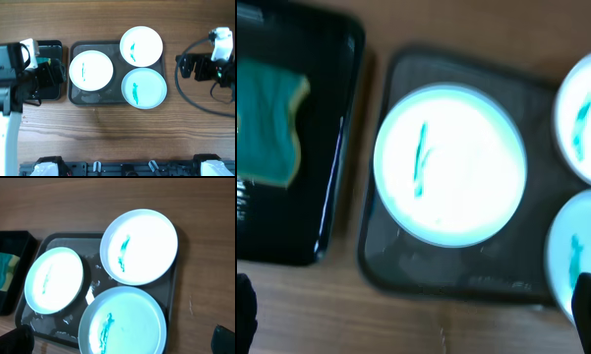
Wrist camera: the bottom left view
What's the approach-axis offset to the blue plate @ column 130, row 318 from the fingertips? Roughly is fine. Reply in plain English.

9 inches or so.

